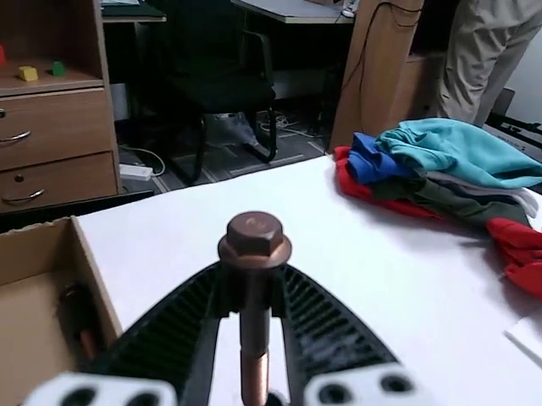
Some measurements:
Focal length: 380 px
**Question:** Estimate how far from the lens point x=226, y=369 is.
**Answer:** around 28.3 cm

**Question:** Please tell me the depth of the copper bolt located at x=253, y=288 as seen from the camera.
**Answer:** around 12.3 cm

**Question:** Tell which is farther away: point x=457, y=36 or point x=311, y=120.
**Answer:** point x=311, y=120

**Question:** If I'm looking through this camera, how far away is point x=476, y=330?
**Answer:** around 33.2 cm

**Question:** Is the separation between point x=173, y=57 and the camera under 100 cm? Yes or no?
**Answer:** no

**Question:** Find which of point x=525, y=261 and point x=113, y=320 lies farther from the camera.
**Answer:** point x=525, y=261

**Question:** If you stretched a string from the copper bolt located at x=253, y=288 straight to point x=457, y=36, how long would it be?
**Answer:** around 169.3 cm

